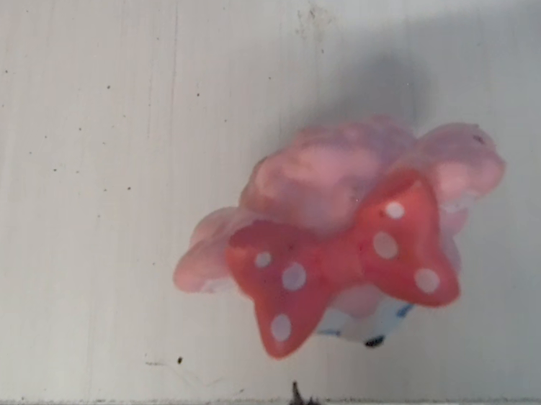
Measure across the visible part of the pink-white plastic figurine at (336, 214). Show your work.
Physical size ≈ 3.9 cm
Endpoints: (274, 153), (429, 306)
Apparent size = √((429 - 274)² + (306 - 153)²) = 218 px
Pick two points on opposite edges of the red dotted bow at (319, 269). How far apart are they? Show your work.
Physical size ≈ 3.3 cm
Endpoints: (245, 293), (438, 231)
Apparent size = √((438 - 245)² + (293 - 231)²) = 203 px
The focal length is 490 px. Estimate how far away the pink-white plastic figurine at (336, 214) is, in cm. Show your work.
Depth = focal length × physical size / apparent size = 490 × 3.9 / 218 = 8.8 cm
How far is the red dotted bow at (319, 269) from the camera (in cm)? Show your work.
Depth = focal length × physical size / apparent size = 490 × 3.3 / 203 = 8.0 cm
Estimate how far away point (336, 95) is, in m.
0.155
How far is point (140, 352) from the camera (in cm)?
14.5
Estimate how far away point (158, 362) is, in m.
0.144
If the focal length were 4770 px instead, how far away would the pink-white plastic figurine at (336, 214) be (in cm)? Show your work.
Depth = focal length × physical size / apparent size = 4770 × 3.9 / 218 = 85.3 cm
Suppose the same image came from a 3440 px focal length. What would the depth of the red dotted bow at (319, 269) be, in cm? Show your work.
Depth = focal length × physical size / apparent size = 3440 × 3.3 / 203 = 55.9 cm
